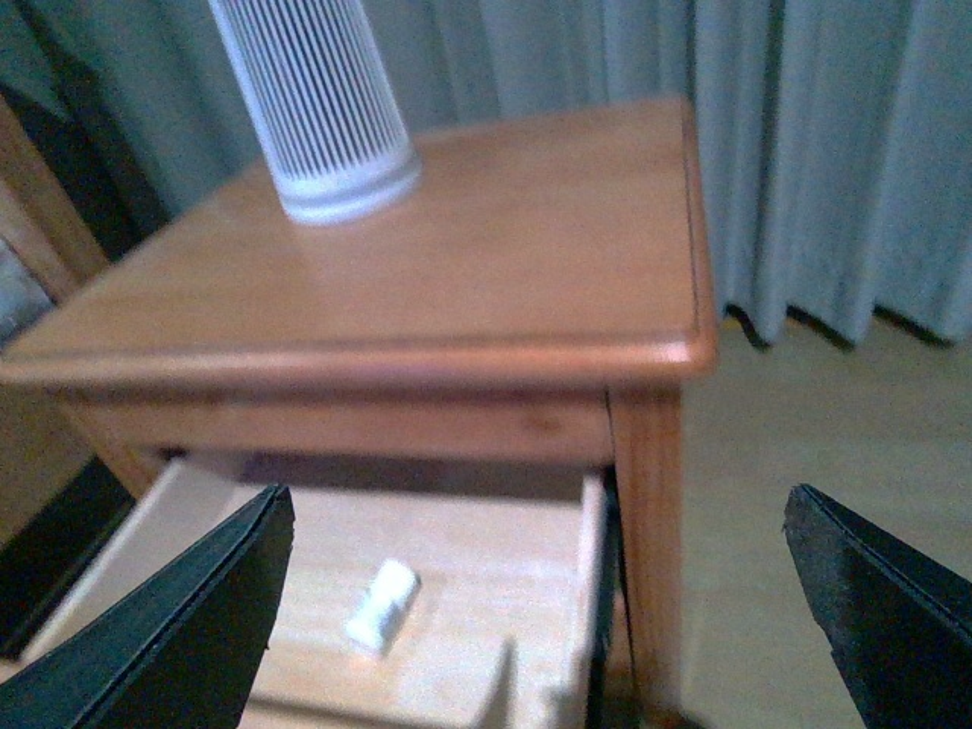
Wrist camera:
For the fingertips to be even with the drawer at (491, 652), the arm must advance 16.6 cm.
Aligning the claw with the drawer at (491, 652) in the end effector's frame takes 0.5 cm left and 27.6 cm down.
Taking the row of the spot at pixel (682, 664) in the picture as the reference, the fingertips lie above it.
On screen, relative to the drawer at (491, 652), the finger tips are higher.
